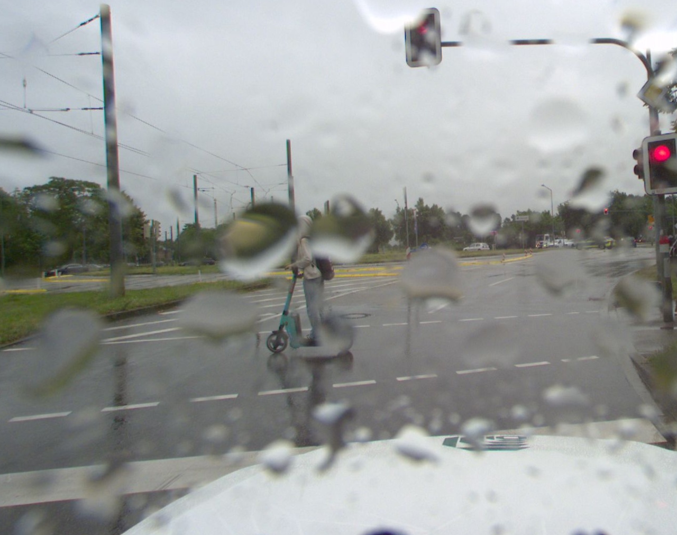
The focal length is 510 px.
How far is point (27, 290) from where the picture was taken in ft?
87.9

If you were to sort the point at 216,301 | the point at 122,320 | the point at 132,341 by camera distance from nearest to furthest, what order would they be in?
the point at 132,341 < the point at 122,320 < the point at 216,301

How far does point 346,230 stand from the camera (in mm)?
7514

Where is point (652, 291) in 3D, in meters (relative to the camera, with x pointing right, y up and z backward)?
(7.60, -0.63, -11.04)

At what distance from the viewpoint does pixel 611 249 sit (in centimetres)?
5035

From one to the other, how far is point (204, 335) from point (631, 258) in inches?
291

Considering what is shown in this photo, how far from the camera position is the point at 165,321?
463 inches

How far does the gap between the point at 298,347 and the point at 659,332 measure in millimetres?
5394

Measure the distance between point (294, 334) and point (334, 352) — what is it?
0.62 m

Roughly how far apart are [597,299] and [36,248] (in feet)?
256

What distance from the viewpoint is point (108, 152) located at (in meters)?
17.1

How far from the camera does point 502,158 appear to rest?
42872 millimetres

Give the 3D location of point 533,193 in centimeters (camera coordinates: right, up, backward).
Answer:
(1721, 645, -4241)

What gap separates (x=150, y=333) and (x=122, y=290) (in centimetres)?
761

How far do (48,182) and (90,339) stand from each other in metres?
82.4

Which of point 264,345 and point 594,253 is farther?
point 594,253

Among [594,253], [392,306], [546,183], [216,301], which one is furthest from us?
[594,253]

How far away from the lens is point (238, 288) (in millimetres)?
17592

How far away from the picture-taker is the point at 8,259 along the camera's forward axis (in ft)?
269

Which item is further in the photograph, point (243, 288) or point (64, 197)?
point (64, 197)

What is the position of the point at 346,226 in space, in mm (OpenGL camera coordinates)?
(187, 573, -7424)

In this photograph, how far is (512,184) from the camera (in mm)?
43039

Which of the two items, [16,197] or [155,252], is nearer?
[155,252]
